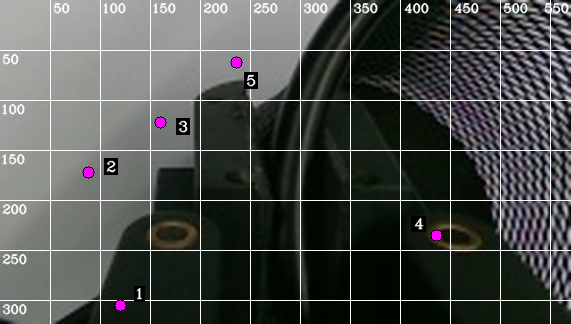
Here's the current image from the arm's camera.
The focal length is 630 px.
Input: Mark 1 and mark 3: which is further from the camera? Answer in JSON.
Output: {"value": "mark 3"}
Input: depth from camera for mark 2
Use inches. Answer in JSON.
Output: {"value_in": 7.5}
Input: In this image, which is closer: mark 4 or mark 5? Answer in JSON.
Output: {"value": "mark 4"}
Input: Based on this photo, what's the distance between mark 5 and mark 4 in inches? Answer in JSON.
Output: {"value_in": 5.5}
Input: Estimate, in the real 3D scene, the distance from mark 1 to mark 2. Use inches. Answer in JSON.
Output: {"value_in": 5.4}
